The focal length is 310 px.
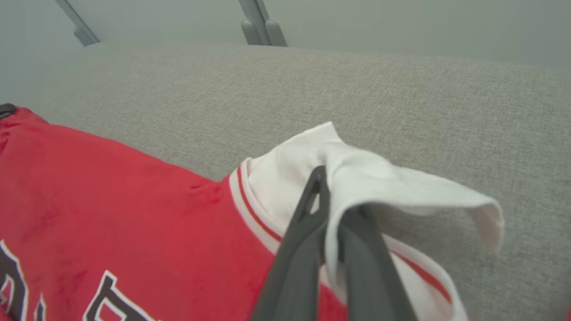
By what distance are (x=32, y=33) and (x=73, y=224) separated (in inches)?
50.32

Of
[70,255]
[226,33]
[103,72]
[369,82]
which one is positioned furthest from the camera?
[226,33]

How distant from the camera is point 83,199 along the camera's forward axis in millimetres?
228

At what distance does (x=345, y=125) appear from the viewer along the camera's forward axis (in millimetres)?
200

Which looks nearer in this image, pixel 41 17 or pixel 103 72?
pixel 103 72

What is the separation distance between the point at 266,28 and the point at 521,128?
2.090 ft

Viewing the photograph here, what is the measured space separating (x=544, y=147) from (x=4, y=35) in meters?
1.472

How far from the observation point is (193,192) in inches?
7.42

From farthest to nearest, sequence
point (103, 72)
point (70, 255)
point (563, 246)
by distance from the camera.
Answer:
point (103, 72)
point (70, 255)
point (563, 246)

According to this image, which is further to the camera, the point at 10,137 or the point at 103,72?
the point at 103,72

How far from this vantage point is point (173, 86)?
1.053 ft

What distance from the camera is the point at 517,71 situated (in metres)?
0.192

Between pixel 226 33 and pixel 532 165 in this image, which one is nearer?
pixel 532 165

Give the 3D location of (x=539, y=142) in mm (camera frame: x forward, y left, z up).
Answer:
(148, -136, 9)

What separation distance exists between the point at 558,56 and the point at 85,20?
144.2 cm

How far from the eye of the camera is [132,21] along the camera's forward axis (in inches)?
39.39

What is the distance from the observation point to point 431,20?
46.7 centimetres

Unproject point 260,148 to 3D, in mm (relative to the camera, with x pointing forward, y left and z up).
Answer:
(210, 16, 8)

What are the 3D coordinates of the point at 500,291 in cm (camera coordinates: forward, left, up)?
(11.4, -8.7, -5.3)

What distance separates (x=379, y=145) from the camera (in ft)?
0.592

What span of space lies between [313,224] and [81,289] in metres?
0.162

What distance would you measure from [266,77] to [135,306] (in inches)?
7.74

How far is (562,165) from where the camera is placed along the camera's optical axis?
0.445 feet
